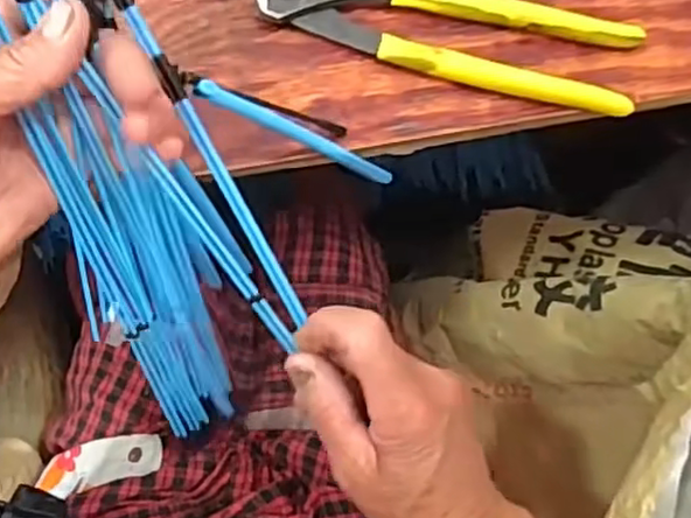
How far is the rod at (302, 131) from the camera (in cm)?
38.5
